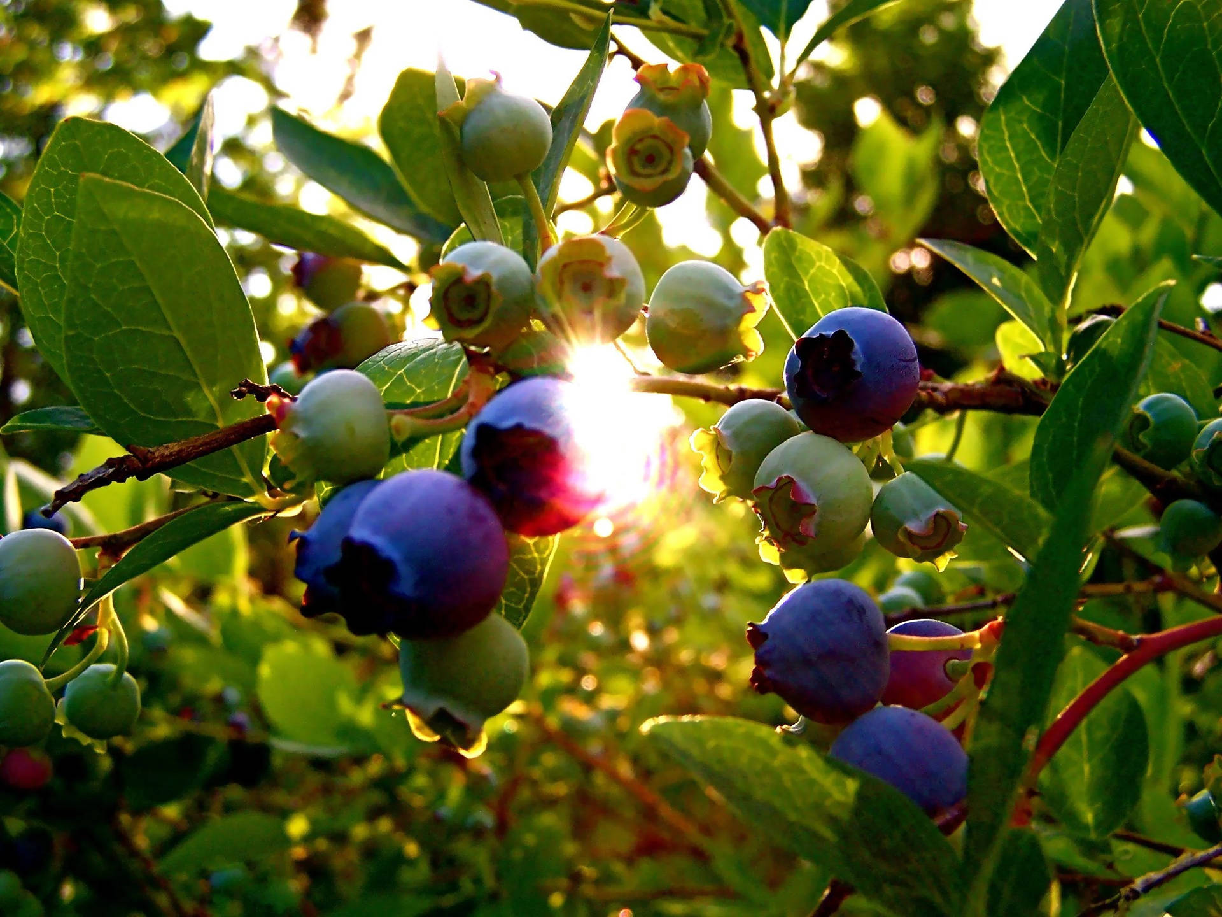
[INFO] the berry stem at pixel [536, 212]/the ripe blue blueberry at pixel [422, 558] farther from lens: The berry stem.
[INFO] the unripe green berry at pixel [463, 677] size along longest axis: 11 mm.
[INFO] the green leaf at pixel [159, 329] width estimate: 17 mm.
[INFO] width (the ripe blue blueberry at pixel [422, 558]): 14 mm.
